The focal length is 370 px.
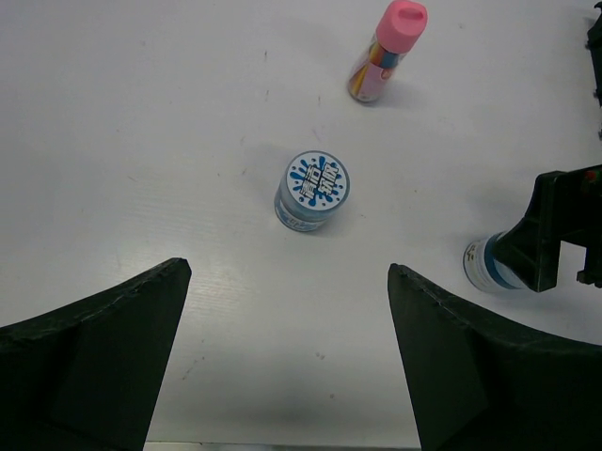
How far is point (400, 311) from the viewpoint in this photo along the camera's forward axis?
0.428 feet

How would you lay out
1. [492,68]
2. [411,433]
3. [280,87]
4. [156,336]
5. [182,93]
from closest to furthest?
[156,336] < [411,433] < [182,93] < [280,87] < [492,68]

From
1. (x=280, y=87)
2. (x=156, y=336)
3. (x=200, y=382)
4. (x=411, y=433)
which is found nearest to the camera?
(x=156, y=336)

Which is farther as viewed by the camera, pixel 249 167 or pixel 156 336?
pixel 249 167

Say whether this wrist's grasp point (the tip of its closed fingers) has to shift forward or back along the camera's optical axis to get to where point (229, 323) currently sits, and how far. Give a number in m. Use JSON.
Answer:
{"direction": "forward", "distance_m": 0.216}

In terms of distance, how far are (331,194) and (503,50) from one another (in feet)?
1.316

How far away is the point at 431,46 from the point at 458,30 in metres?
0.060

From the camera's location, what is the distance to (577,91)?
54.4cm

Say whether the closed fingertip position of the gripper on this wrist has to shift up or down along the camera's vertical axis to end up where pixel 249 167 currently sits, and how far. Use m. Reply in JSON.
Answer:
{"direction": "up", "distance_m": 0.085}

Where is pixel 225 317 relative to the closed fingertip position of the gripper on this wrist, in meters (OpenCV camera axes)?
(-0.069, 0.071, 0.217)

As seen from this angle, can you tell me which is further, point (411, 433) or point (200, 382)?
point (411, 433)

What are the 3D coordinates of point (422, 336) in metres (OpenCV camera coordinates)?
(0.035, 0.031, 0.106)

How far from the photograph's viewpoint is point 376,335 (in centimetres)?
39.2

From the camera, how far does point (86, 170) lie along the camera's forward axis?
374 millimetres

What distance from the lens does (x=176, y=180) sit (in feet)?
1.280

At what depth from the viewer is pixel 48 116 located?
380 mm

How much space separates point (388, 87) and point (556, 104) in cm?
26.2

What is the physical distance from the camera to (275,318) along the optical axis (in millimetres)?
375

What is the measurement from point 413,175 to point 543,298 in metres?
0.217

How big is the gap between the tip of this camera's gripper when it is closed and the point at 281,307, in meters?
0.239

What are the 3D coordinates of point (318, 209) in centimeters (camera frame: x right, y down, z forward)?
(1.6, -1.8, 33.9)

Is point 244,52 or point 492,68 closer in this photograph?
point 244,52

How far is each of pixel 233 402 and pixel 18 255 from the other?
24.6 centimetres

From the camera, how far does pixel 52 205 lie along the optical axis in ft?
1.180

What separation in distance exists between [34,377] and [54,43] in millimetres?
464

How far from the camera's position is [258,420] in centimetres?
34.9

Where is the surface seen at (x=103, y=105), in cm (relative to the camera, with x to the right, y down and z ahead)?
(-21.3, -13.3, 39.5)
